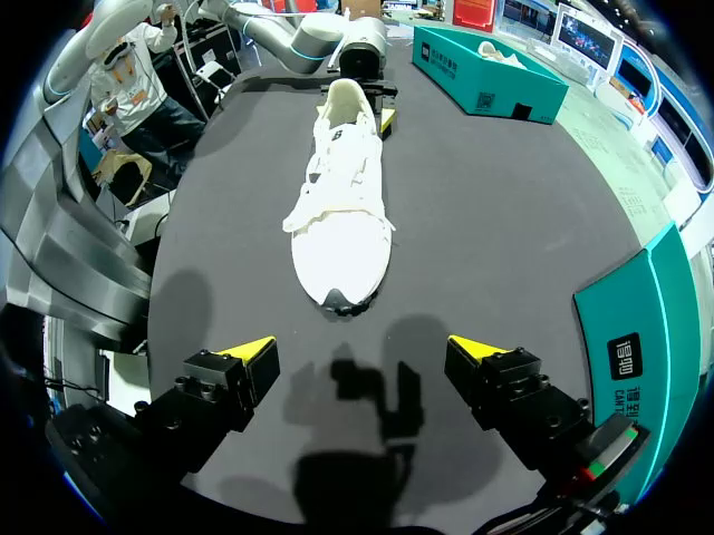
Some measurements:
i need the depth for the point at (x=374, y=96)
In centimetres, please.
Close to 34.2 cm.
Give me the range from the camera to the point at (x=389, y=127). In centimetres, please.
The depth is 37.9 cm.
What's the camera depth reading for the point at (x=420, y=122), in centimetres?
38.6 cm.
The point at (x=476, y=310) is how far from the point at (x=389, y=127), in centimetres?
Best guess: 33.4 cm.
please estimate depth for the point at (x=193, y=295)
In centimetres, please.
It's roughly 25.8 cm from the lens.
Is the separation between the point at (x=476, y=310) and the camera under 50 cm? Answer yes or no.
yes
